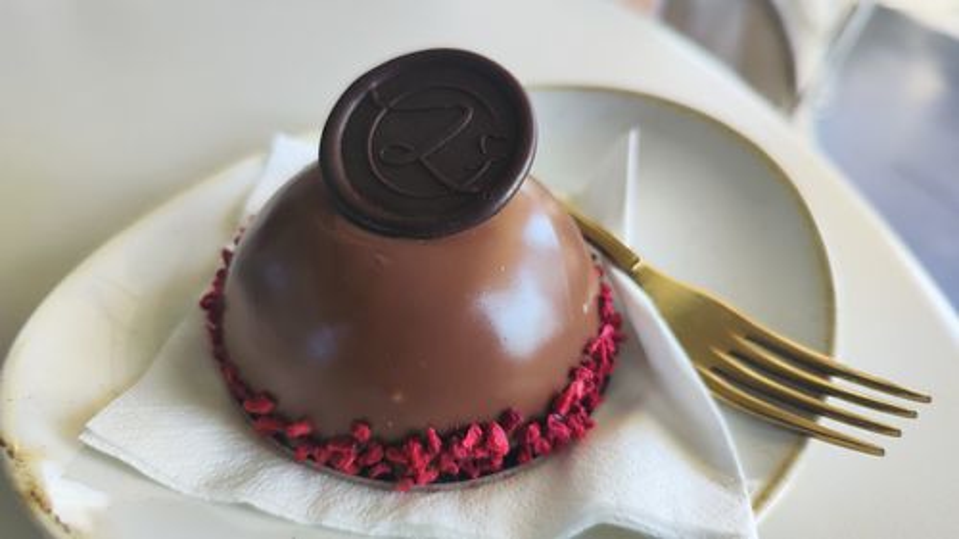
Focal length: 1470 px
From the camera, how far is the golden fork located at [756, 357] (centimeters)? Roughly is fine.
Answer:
29
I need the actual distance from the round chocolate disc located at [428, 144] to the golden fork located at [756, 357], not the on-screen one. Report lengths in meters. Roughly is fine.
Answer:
0.08
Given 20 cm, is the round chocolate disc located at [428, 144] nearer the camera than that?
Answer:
nope
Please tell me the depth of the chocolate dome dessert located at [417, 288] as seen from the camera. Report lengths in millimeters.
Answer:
262
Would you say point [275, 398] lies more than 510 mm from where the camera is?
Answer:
nope
